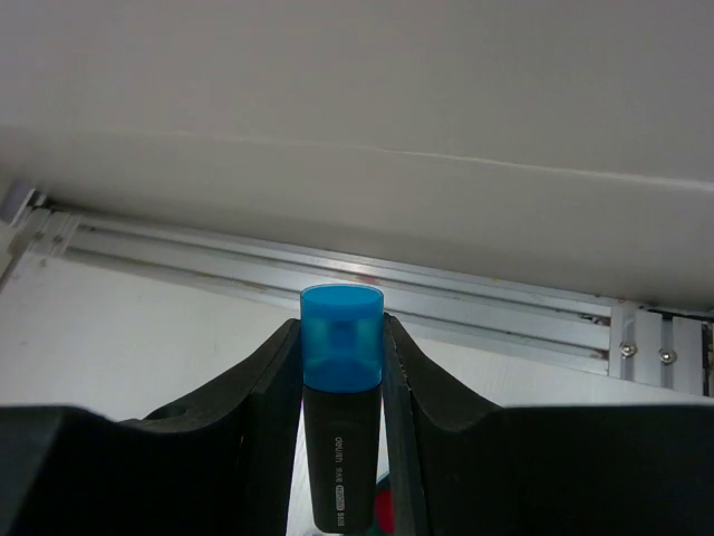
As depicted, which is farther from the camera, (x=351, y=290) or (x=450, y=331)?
(x=450, y=331)

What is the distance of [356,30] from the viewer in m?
0.20

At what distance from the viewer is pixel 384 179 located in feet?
1.03

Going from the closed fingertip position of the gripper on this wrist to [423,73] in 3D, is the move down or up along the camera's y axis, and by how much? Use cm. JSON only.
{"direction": "up", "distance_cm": 11.7}

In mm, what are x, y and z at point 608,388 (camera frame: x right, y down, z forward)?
(194, 91, 341)

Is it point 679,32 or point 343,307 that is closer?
point 343,307

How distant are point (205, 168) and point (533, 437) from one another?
367mm

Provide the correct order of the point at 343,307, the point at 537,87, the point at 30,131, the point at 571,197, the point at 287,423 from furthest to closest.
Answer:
1. the point at 30,131
2. the point at 571,197
3. the point at 537,87
4. the point at 343,307
5. the point at 287,423

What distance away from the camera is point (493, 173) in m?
0.28

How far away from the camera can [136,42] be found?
240 millimetres

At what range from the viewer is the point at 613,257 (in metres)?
0.34

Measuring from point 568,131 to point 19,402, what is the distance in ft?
1.68

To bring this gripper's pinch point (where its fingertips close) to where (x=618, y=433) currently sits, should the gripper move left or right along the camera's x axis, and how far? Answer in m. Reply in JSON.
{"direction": "right", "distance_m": 0.024}

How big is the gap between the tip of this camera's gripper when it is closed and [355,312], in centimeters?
2.3

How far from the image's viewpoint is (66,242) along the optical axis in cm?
50.0

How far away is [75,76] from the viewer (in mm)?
281

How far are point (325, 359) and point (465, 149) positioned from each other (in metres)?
0.18

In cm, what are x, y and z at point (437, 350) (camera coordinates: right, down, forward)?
(6.7, 6.7, 37.4)

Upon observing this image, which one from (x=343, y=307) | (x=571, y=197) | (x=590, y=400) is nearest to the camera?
(x=343, y=307)

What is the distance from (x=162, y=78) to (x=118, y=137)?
0.11 meters

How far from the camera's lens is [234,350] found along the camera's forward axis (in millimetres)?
403

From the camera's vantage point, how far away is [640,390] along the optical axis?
336 mm

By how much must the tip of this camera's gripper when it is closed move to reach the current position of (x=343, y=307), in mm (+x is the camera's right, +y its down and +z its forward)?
(1, -9, -22)

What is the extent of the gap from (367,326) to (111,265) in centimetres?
44.0

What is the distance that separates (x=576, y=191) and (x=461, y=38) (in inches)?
5.30

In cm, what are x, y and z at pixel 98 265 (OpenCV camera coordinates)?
(-28.0, -0.6, 46.9)

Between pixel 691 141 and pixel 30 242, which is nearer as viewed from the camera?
pixel 691 141
